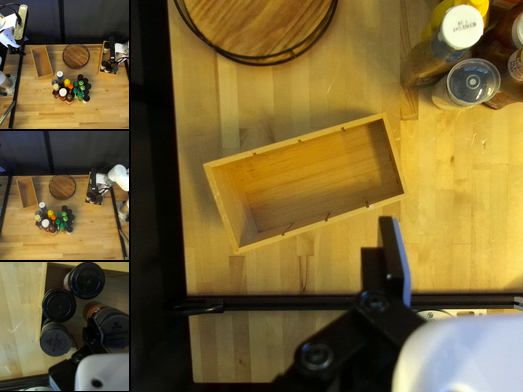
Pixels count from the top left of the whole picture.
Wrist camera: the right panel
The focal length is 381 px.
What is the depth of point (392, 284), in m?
0.110
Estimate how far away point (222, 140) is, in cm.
60.6
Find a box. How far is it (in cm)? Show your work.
Pixel: (304, 181)
Opposite edges: (218, 210), (392, 151)
Apparent span = √((392 - 218)² + (210 - 151)²) = 184 px
Physical span ≈ 26.3 cm
Depth = focal length · physical span / apparent span = 381 · 26.3 / 184 = 54.5 cm
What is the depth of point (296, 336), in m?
0.645
